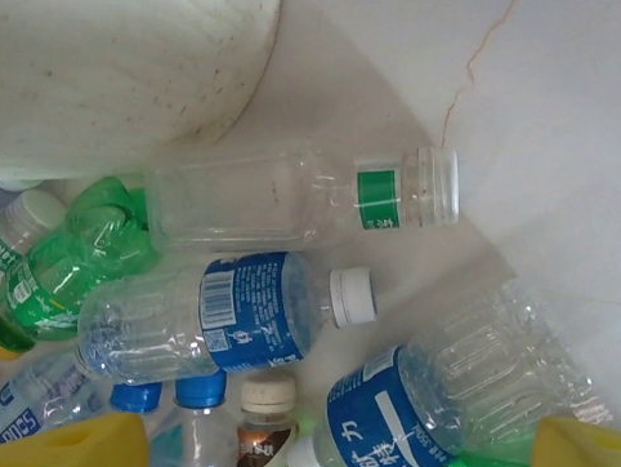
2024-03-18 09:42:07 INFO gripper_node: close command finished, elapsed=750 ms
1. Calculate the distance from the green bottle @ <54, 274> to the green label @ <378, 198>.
19.9 centimetres.
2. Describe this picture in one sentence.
Several plastic drink bottles, some clear and some green, lie on a pale surface beside a large whitish object, with two yellow gripper tips at the bottom edge.
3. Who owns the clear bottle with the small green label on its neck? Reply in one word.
Unknown
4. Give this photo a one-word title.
Bottles
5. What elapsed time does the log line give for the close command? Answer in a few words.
750 ms
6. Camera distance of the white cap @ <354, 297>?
26.0 centimetres.
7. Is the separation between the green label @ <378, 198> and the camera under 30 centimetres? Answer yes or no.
Yes.
